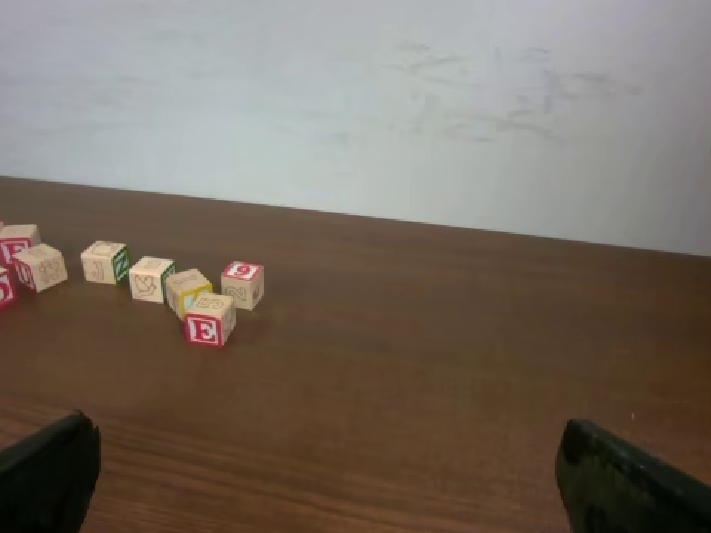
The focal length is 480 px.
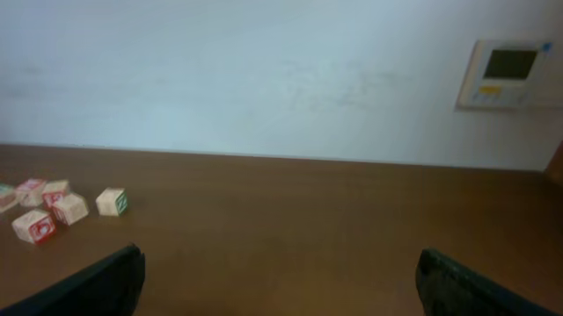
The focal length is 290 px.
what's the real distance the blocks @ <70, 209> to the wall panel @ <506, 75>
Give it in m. 0.773 m
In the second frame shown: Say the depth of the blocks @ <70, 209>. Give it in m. 0.420 m
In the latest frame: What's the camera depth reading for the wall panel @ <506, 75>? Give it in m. 0.524 m
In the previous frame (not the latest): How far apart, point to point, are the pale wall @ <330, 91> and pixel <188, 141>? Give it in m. 0.197 m
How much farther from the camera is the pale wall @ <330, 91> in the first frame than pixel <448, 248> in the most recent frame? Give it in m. 0.152 m
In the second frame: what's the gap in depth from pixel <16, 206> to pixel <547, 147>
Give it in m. 0.142 m
